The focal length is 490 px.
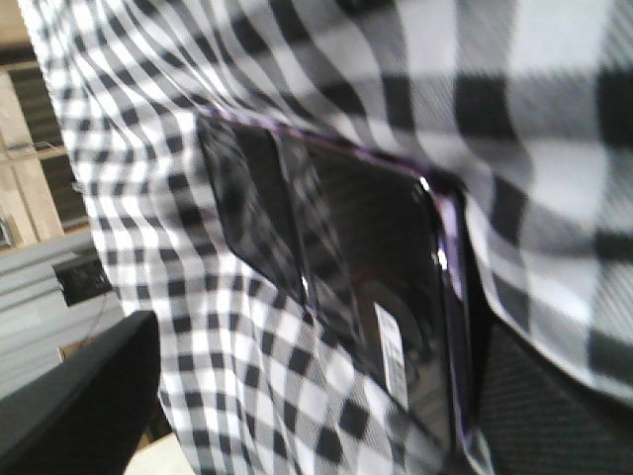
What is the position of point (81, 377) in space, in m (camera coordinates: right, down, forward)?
(-0.039, 0.026, 0.081)

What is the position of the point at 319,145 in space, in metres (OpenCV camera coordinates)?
(0.000, -0.021, 0.135)

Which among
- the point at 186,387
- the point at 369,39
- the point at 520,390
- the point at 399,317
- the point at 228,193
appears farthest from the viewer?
the point at 186,387

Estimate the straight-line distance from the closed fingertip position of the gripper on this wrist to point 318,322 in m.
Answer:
0.057

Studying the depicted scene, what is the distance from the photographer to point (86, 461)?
73mm

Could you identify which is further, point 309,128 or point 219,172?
point 219,172

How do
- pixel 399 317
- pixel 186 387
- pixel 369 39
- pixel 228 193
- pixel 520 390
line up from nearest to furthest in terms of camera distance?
pixel 369 39
pixel 520 390
pixel 399 317
pixel 228 193
pixel 186 387

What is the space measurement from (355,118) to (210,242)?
0.160 m

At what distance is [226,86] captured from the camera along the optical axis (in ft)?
0.481

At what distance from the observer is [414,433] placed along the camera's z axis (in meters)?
0.141

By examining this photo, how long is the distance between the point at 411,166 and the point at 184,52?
95 millimetres

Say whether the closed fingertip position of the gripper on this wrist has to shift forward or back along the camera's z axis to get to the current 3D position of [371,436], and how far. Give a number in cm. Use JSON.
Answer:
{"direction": "forward", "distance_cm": 3.4}

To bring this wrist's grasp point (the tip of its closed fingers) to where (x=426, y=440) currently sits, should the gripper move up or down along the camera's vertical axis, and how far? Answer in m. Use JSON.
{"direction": "down", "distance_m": 0.032}

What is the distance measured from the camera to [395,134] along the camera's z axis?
0.317 feet

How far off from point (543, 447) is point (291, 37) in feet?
0.264

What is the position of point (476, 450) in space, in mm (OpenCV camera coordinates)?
(38, 56, 121)

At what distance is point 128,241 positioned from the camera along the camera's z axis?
0.889 ft

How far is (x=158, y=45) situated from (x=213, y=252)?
11.2cm

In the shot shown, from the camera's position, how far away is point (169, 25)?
5.81 inches

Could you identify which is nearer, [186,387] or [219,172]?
[219,172]

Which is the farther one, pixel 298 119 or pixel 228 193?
pixel 228 193

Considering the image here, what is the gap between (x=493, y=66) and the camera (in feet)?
0.170

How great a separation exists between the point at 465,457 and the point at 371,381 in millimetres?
39

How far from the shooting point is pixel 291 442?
0.183m

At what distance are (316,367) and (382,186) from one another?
9.2 cm

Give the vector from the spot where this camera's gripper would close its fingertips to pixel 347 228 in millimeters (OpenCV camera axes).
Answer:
(8, -28, 18)

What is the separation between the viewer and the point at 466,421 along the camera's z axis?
11.6cm
